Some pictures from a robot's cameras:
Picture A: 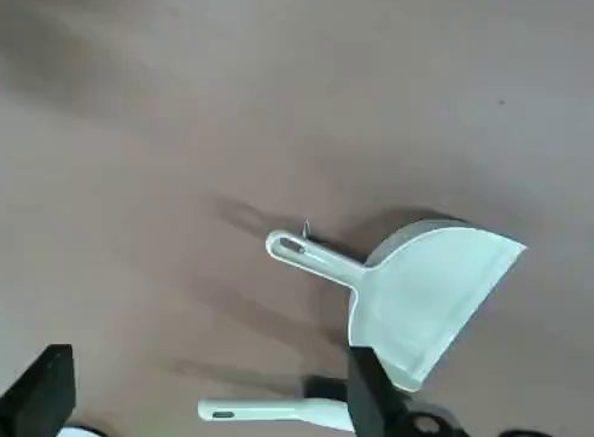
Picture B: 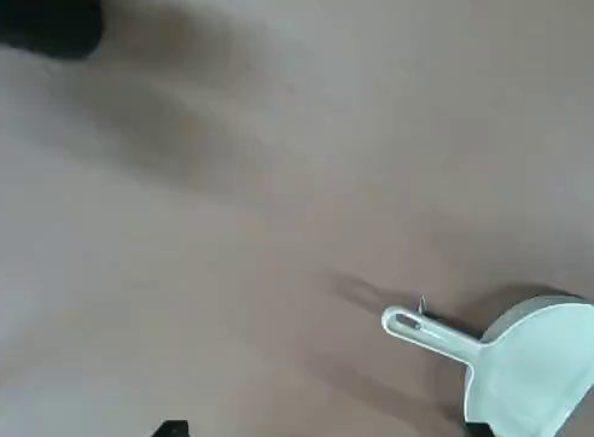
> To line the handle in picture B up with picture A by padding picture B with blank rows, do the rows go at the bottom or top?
bottom
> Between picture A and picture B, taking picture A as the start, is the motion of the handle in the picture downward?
yes
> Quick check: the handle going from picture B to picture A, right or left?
left
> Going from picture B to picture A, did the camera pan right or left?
right
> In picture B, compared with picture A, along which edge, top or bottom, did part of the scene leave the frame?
bottom
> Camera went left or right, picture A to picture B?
left
